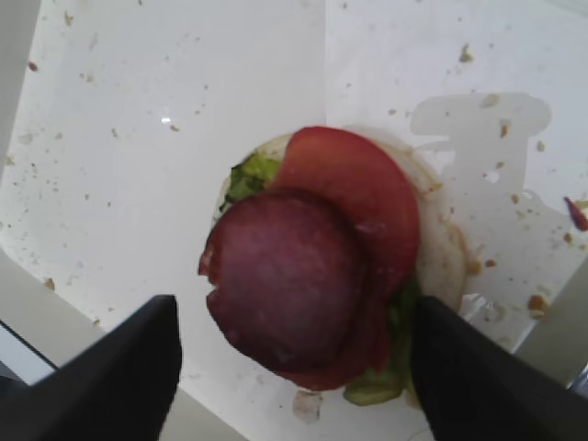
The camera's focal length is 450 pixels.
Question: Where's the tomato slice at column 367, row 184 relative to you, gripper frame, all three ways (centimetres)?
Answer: I'd say 2.1cm right, 3.3cm up and 2.4cm forward.

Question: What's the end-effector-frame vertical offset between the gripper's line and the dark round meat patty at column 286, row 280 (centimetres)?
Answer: Moving 0.6cm up aligns it.

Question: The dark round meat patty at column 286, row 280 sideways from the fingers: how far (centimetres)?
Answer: 0.3cm left, roughly.

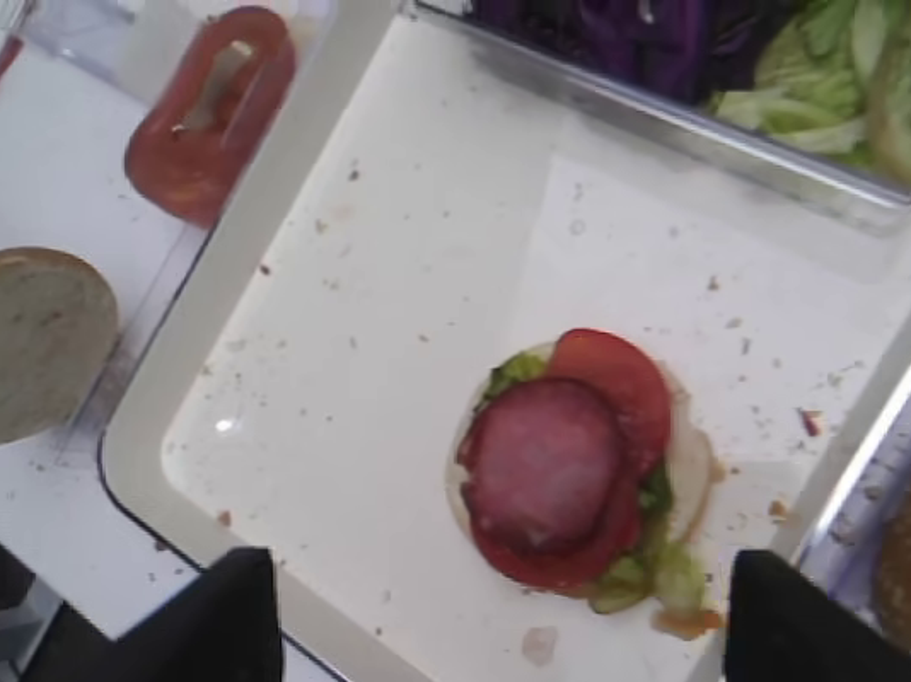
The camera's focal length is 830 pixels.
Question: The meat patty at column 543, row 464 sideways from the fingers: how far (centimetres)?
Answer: 1.4cm right, roughly.

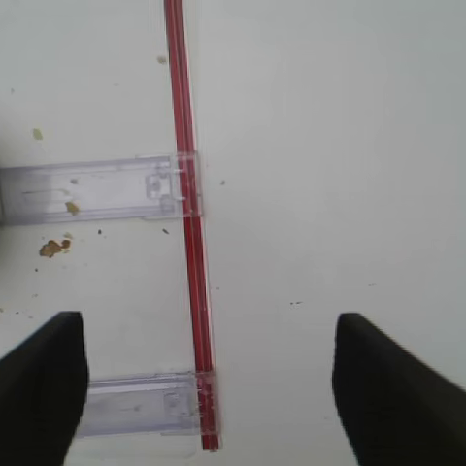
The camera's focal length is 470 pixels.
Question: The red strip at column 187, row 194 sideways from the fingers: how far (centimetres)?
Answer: 1.3cm left, roughly.

